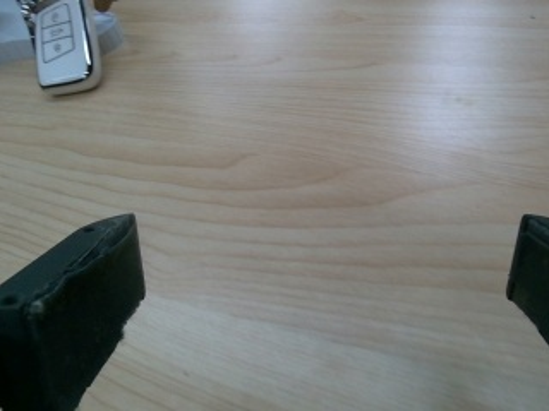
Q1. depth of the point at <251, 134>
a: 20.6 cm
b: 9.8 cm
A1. a: 20.6 cm

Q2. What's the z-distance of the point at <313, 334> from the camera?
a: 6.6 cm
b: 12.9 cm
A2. b: 12.9 cm

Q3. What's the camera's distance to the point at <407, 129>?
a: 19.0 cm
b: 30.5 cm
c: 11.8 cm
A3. a: 19.0 cm

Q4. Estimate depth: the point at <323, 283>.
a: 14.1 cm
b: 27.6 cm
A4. a: 14.1 cm

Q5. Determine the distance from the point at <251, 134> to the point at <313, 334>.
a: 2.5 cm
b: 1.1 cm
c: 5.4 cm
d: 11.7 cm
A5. d: 11.7 cm

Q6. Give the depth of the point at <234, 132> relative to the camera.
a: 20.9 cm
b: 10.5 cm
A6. a: 20.9 cm

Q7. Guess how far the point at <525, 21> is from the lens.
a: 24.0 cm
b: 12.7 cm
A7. a: 24.0 cm

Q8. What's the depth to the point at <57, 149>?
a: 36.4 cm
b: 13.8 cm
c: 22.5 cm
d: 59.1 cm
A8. c: 22.5 cm

